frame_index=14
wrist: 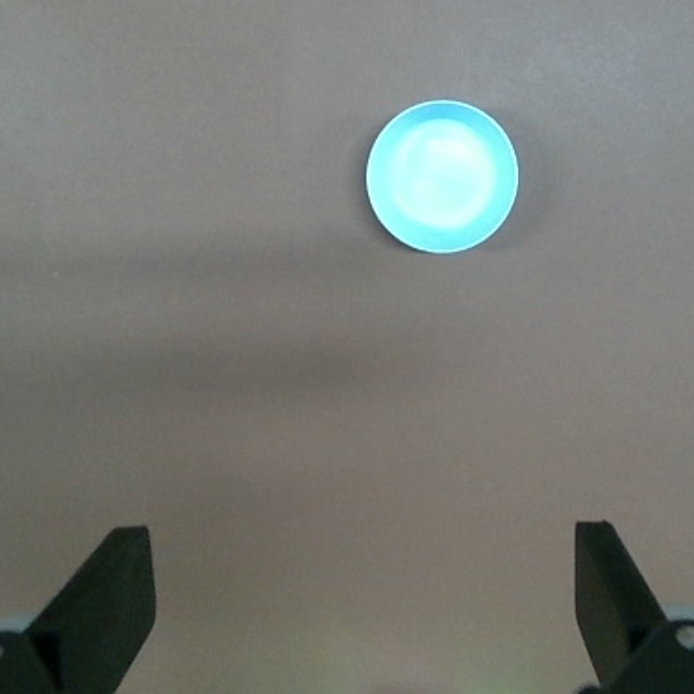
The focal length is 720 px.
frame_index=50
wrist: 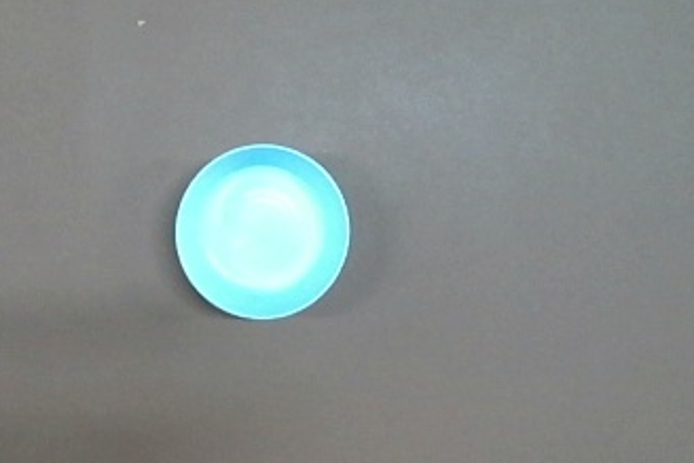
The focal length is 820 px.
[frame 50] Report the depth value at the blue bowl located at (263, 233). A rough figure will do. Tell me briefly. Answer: 598 millimetres from the camera.
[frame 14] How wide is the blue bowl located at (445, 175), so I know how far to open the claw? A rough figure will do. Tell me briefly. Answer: 124 millimetres
